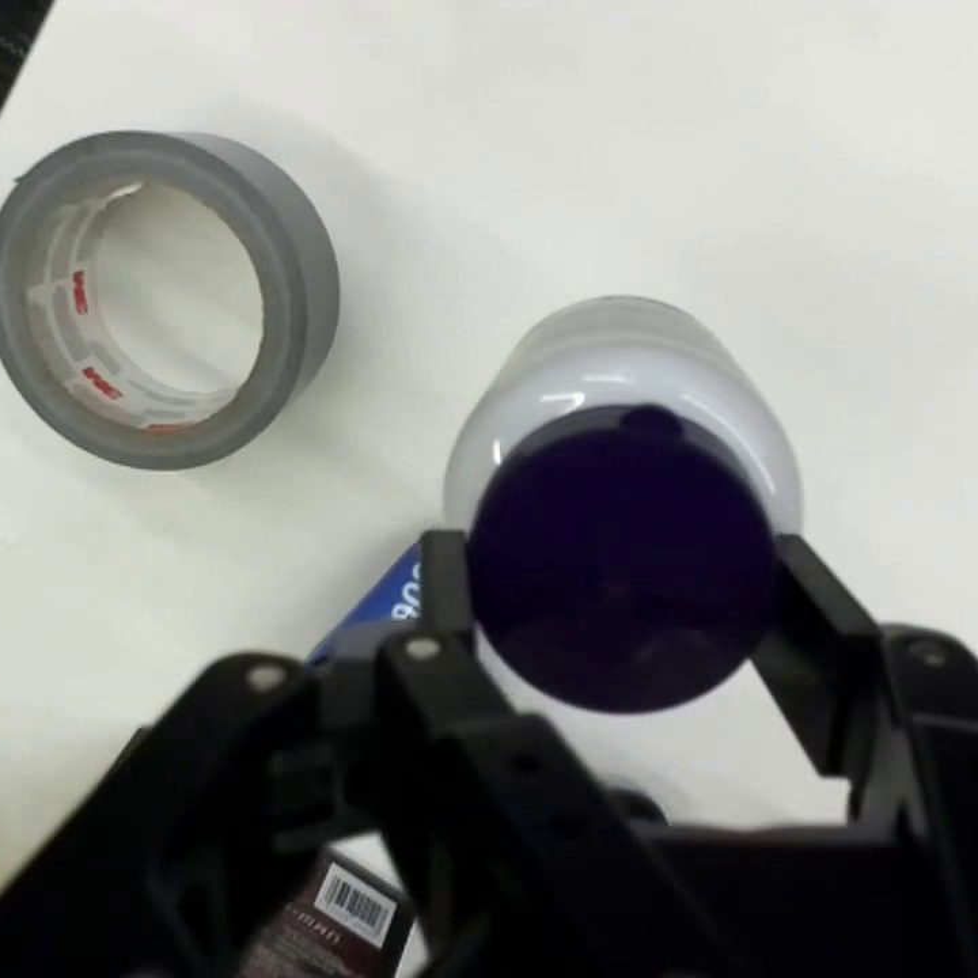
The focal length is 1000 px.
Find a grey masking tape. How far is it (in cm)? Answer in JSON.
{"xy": [154, 425], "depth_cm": 32.1}
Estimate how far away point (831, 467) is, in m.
0.343
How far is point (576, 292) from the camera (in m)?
0.335
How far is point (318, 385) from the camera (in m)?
0.354
